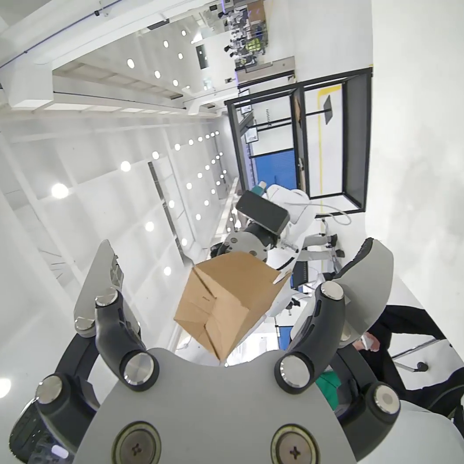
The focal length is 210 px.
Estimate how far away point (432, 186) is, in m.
0.315
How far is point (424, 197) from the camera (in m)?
0.338
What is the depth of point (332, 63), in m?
2.086
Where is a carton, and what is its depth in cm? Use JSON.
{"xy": [230, 299], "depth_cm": 21.3}
